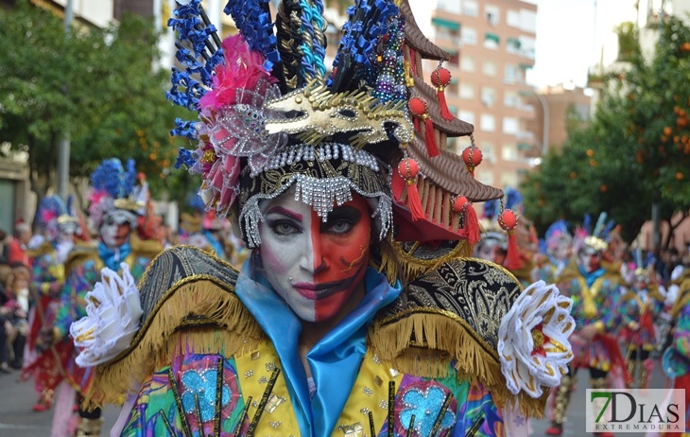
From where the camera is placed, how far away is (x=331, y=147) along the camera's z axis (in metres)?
3.28

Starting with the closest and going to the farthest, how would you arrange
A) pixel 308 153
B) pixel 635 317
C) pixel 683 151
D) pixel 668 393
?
pixel 308 153 → pixel 668 393 → pixel 635 317 → pixel 683 151

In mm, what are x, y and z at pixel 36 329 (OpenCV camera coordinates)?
(-3254, 1171, 11352)

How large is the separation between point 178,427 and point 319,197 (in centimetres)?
84

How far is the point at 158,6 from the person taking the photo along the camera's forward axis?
128 ft

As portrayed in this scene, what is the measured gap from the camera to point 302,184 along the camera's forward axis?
127 inches

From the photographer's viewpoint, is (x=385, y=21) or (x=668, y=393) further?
(x=668, y=393)

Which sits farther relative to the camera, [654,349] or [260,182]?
[654,349]

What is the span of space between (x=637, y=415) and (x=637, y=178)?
65.0ft

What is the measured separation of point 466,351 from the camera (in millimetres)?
3287

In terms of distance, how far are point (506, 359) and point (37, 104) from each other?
17.1 meters

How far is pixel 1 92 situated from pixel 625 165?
1555cm

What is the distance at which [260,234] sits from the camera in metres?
3.35

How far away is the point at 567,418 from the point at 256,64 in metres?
9.54

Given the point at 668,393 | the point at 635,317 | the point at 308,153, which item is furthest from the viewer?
the point at 635,317

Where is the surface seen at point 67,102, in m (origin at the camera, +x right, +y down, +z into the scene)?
(-4.88, -2.04, 18.94)

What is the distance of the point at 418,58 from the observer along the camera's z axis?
3.66 m

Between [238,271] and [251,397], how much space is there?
494mm

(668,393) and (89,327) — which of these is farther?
(668,393)

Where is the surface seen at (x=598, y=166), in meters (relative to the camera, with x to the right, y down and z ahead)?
(7.12, -1.45, 30.20)

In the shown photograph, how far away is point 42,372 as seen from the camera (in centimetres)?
970

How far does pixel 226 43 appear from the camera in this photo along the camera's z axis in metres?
3.43

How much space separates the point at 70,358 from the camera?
9.24 metres
